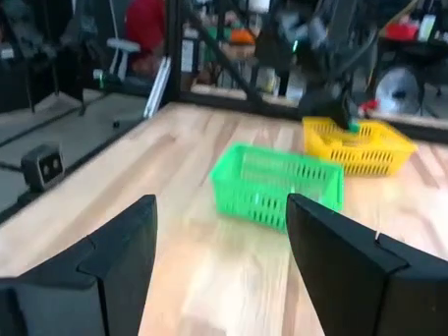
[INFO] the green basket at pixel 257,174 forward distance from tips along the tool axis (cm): 33
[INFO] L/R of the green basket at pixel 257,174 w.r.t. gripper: right
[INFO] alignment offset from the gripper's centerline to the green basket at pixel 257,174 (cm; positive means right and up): 7, -13
